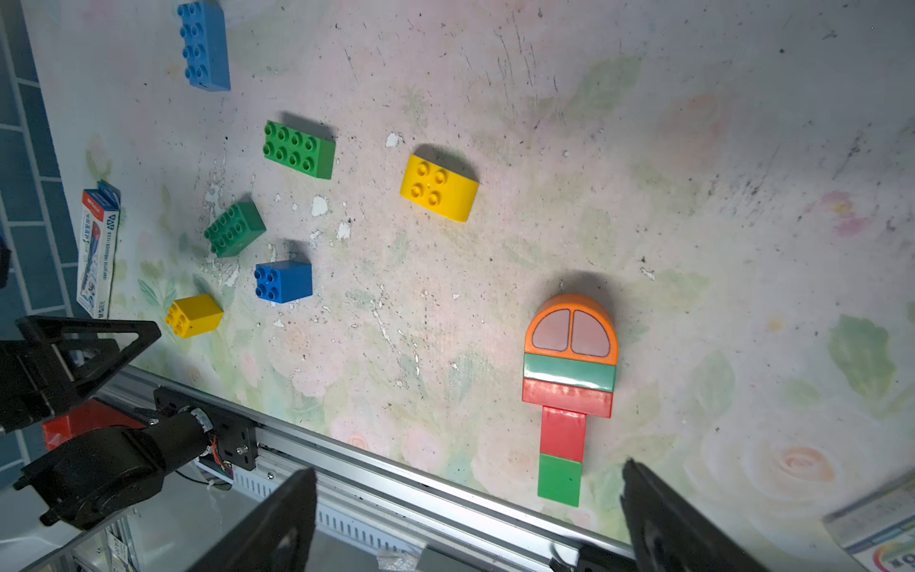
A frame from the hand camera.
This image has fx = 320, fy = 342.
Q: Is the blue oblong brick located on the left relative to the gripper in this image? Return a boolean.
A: True
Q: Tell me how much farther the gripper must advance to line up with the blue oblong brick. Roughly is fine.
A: Roughly 316 mm.
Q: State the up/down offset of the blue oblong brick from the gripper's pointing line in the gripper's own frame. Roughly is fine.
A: Up 152 mm.
